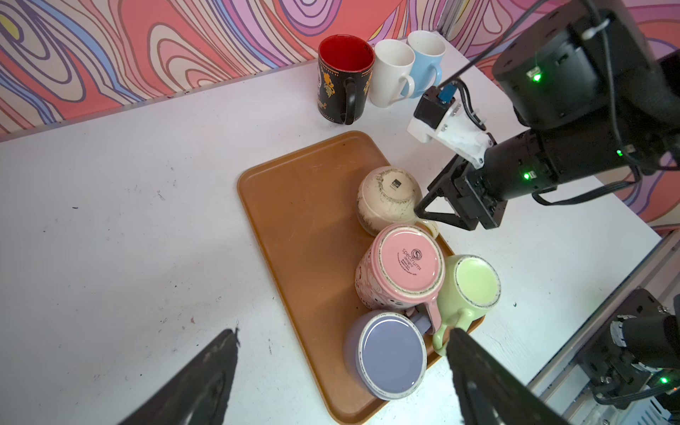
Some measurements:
Prompt: If a robot sorting these two by position mixed up its rule and ordered them right-to-left instead of left-to-right, which comes first, the green mug at column 468, row 295 or the black mug at column 345, row 54?
Response: the green mug

Prompt: Suppose you skip the black mug at column 345, row 54 except when it is nearer the camera than the green mug at column 468, row 295. Do you skip the black mug at column 345, row 54?
Response: yes

Prompt: Which is nearer the left edge of the frame, the green mug at column 468, row 295 or the black mug at column 345, row 54?
Response: the black mug

